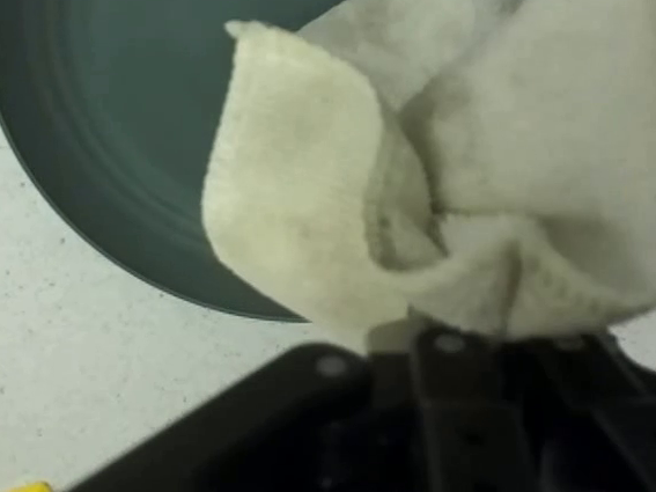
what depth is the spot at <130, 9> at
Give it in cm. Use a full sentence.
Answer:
The depth of the spot at <130, 9> is 35.4 centimetres.
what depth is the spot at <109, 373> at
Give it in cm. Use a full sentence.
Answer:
The depth of the spot at <109, 373> is 46.7 centimetres.
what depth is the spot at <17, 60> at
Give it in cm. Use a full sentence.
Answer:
The depth of the spot at <17, 60> is 34.5 centimetres.
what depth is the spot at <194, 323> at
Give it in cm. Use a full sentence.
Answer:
The depth of the spot at <194, 323> is 44.8 centimetres.
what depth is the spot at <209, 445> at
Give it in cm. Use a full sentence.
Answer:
The depth of the spot at <209, 445> is 10.4 centimetres.
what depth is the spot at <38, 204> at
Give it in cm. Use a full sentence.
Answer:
The depth of the spot at <38, 204> is 41.0 centimetres.
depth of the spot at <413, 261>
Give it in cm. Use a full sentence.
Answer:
The range from the camera to the spot at <413, 261> is 15.4 centimetres.
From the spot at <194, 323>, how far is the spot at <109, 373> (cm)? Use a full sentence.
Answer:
Taking depth into account, the spot at <194, 323> and the spot at <109, 373> are 6.1 centimetres apart.
